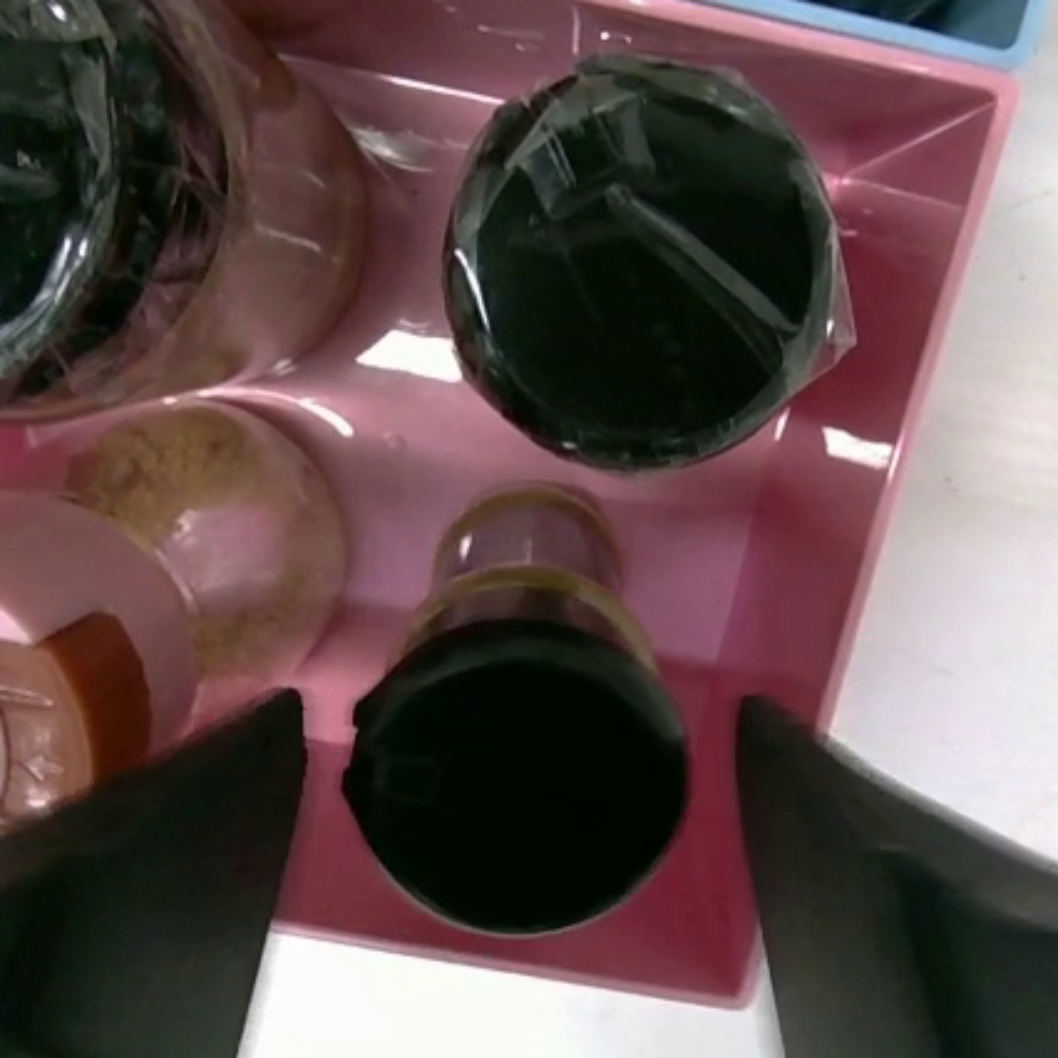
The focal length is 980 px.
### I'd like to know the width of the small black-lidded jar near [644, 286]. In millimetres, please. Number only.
39

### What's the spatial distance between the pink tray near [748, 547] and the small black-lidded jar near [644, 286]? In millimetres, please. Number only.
122

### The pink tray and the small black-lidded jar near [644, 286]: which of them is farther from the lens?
pink tray

